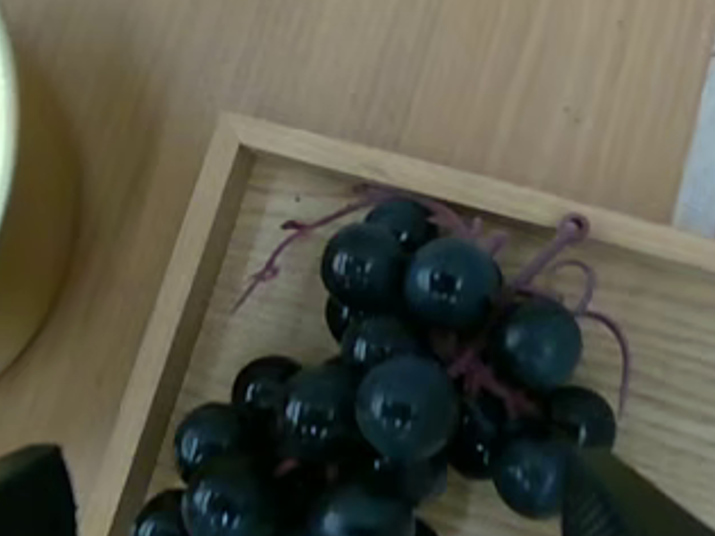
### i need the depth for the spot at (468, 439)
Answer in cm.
Roughly 20.7 cm.

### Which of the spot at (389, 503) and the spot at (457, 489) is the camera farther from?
The spot at (457, 489) is farther.

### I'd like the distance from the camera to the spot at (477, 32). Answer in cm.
Roughly 25.6 cm from the viewpoint.

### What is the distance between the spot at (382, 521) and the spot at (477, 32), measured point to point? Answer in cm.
About 14.7 cm, straight-line.

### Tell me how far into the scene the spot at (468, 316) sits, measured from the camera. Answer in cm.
Approximately 19.8 cm.

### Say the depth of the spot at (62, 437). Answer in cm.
About 26.3 cm from the camera.

